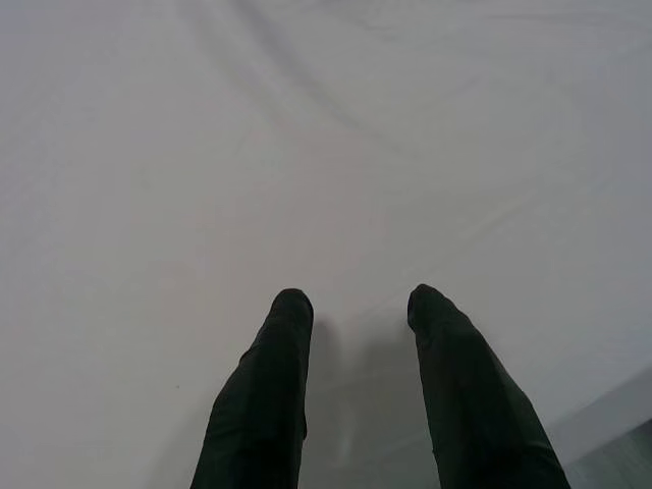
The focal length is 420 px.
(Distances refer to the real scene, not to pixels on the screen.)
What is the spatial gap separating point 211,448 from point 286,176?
0.149m

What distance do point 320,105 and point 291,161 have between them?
0.111 feet

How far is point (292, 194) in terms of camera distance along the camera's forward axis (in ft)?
0.634

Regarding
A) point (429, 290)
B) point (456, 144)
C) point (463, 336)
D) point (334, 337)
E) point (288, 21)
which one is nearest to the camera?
point (463, 336)

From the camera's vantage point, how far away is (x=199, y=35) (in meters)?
0.253

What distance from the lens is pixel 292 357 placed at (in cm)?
7.7

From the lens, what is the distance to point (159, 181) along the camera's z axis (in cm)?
20.7

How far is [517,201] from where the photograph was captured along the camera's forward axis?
0.176 metres

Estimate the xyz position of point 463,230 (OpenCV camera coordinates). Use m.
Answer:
(0.056, -0.006, 0.174)

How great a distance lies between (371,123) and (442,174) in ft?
0.144

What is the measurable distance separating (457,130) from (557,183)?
49 millimetres

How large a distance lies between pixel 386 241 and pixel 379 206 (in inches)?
0.70

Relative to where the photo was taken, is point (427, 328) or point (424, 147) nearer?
point (427, 328)

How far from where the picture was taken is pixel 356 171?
193mm

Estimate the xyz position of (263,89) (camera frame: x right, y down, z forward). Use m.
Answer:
(-0.034, -0.081, 0.217)

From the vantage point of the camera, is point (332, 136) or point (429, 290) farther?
point (332, 136)

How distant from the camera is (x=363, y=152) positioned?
0.197 metres

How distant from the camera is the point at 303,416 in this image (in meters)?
0.073

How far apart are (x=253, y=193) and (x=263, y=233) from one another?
0.023 meters

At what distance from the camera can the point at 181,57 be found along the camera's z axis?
24.5 centimetres

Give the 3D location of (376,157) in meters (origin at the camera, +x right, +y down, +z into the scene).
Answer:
(0.022, -0.041, 0.196)

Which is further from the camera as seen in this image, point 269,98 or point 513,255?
point 269,98

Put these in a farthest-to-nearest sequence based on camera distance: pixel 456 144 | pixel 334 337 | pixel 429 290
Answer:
pixel 456 144 → pixel 334 337 → pixel 429 290
